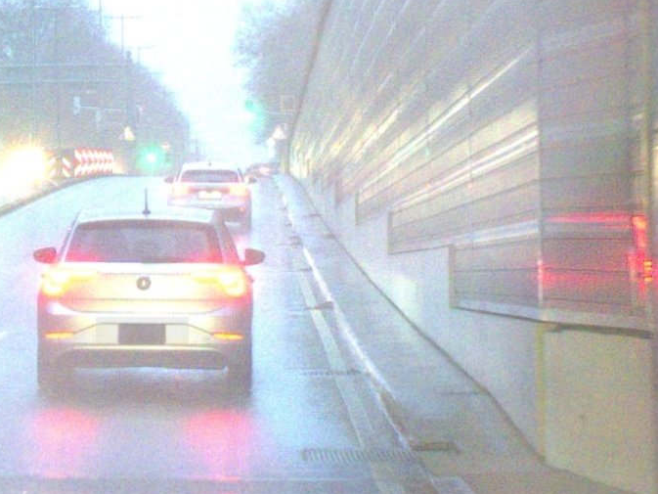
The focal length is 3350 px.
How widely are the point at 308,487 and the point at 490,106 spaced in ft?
28.3

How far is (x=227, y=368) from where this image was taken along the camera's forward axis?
25.3m

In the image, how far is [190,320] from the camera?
993 inches

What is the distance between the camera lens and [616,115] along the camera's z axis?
58.7 feet

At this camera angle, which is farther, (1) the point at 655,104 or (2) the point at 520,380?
(2) the point at 520,380

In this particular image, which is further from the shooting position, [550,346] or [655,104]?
[550,346]

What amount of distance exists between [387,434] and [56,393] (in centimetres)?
364

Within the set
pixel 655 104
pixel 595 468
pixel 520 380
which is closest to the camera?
pixel 655 104

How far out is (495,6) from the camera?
25.4m

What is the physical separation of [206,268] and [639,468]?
8.14 m

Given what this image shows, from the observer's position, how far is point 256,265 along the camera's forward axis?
2532 cm

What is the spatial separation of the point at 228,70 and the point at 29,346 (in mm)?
2548

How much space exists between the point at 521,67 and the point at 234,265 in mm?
3684

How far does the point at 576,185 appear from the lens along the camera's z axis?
18.9m

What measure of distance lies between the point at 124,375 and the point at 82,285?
0.75 m

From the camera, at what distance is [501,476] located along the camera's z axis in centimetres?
1884

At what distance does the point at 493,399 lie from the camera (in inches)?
917

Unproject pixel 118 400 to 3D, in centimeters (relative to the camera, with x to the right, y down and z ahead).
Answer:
(-158, 115, 2514)

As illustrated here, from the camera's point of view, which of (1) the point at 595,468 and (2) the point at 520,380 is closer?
(1) the point at 595,468

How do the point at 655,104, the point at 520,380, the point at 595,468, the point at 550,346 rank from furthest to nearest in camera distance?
the point at 520,380
the point at 550,346
the point at 595,468
the point at 655,104

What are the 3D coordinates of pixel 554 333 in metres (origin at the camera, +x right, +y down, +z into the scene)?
(1.30, 0.49, 19.41)

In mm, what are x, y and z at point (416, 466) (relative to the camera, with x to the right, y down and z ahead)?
(513, 1279, 19772)

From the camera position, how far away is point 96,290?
994 inches
